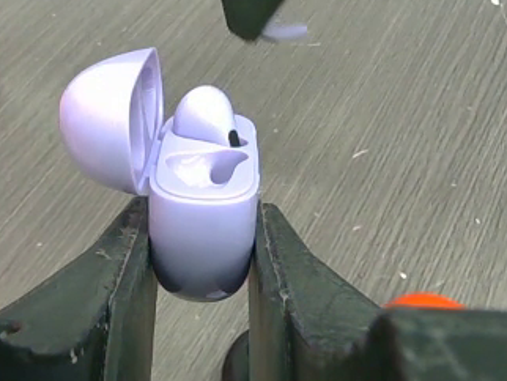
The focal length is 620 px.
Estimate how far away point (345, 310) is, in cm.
8.2
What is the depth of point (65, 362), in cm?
5.2
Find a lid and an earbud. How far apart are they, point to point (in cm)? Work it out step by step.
Lid: at (114, 101), depth: about 11.0 cm
Earbud: at (203, 115), depth: about 12.8 cm
Gap in the image plane: about 1.6 cm
Depth gap = 12.8 - 11.0 = 1.8 cm
Distance = sqrt(gap in the image plane^2 + depth gap^2) = sqrt(1.6^2 + 1.8^2) = 2.4 cm
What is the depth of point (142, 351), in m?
0.110
